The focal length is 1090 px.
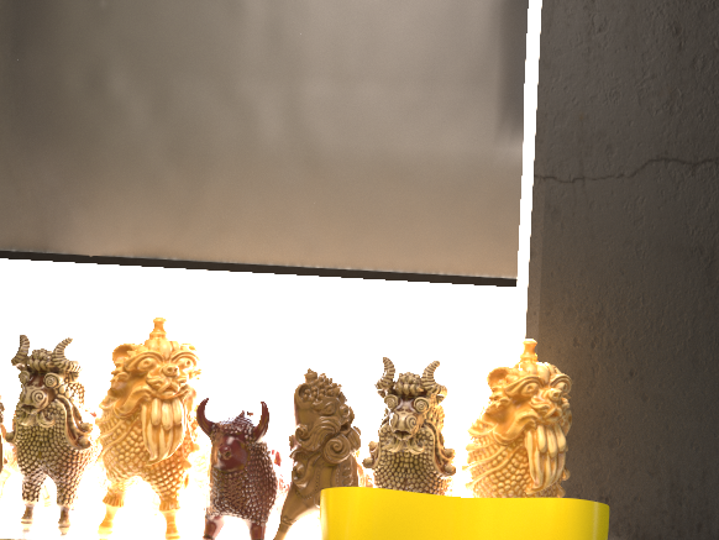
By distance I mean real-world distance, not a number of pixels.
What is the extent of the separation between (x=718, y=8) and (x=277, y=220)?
1627 mm

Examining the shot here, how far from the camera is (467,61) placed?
12.1ft

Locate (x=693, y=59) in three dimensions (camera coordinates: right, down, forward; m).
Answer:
(1.05, -0.66, 3.32)

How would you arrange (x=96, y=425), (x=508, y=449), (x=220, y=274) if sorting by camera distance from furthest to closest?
(x=220, y=274) → (x=96, y=425) → (x=508, y=449)

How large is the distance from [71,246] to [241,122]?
2.44 feet

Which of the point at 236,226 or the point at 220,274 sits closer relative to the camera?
the point at 236,226

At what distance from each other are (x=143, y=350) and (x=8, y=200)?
44.7 inches

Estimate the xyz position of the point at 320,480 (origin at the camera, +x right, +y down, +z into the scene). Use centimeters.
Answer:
(-10, 58, 311)

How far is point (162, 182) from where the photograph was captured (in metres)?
3.86

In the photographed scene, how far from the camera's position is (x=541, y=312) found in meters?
3.42

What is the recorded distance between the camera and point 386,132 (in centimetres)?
372

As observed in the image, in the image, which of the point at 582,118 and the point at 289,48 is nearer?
the point at 582,118

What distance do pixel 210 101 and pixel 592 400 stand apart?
1.65 m

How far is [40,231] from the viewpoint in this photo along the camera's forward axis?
398 centimetres

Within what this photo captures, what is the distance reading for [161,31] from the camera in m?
3.87

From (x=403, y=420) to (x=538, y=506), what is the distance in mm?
695

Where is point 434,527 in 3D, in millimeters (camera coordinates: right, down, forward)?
(167, 563, 2449)

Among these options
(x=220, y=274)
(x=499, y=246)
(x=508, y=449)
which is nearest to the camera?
(x=508, y=449)

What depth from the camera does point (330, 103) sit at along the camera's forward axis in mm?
3764

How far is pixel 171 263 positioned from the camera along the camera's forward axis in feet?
12.7

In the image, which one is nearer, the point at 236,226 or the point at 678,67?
the point at 678,67

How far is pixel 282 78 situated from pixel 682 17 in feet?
4.51

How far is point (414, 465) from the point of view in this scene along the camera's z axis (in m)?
3.11
